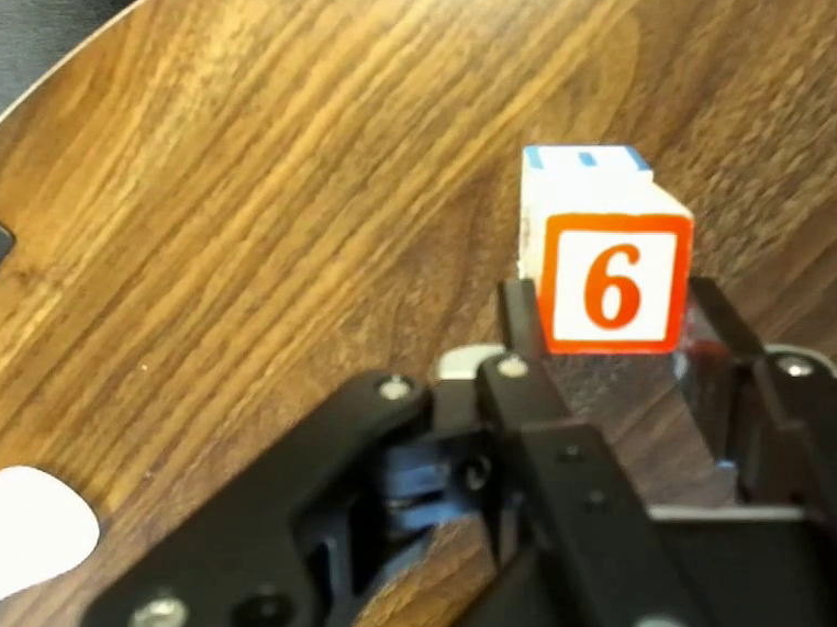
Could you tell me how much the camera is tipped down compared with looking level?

66°

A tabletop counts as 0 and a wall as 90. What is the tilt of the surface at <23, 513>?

10°

